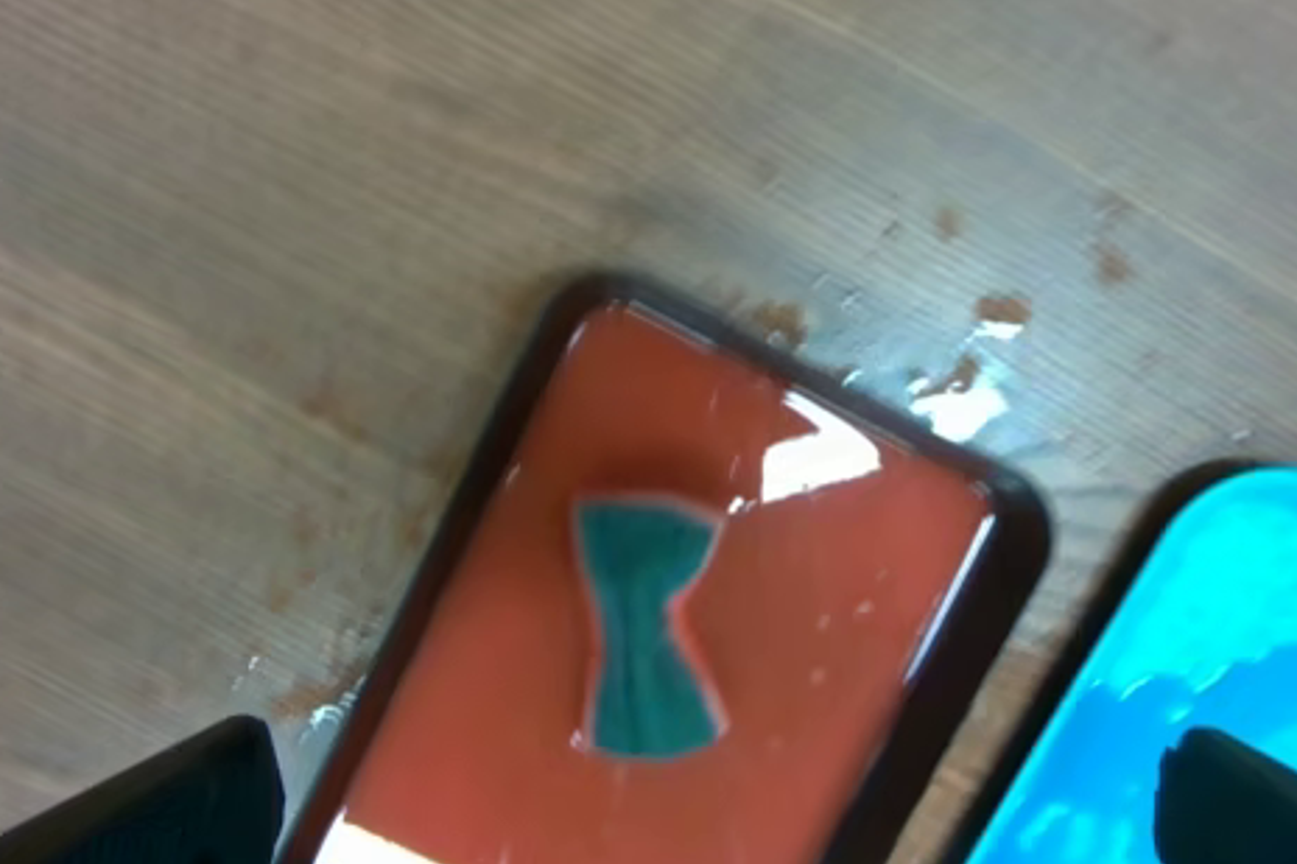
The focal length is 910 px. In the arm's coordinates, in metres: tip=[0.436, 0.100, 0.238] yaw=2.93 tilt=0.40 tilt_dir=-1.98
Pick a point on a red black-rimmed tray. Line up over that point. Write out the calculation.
Red black-rimmed tray: at (663, 445)
Going straight down, the gripper lands at: (670, 505)
Offset right in the picture ≈ -0.003 m
Offset up in the picture ≈ 0.019 m
Picture right, in the arm's axes = (cos(yaw), sin(yaw)) = (cos(2.93), sin(2.93)) = (-0.978, 0.210)
Picture up, in the arm's axes = (-sin(yaw), cos(yaw)) = (-0.210, -0.978)
Move = offset right · picture right + offset up · picture up = -0.003 · (-0.978, 0.210) + 0.019 · (-0.210, -0.978) = (-0.001, -0.019) m
Target = tip + move = (0.436, 0.100) + (-0.001, -0.019) = (0.435, 0.081) m
Length of the move = √((-0.001)² + (-0.019)²) = 0.019 m
Lined up to begin with (within 0.02 m)? 0.019 < 0.02, so yes
